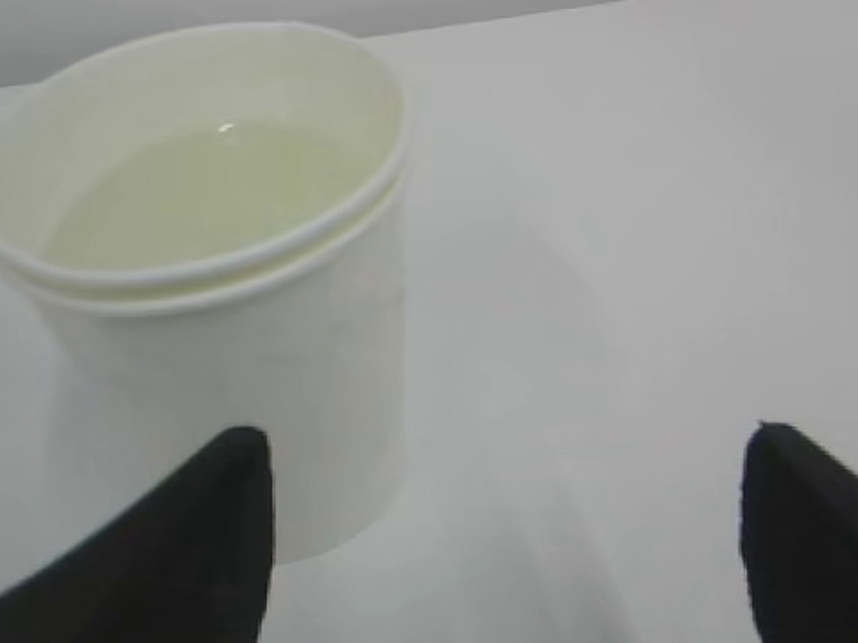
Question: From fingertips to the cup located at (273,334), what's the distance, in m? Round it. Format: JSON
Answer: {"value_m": 0.04}

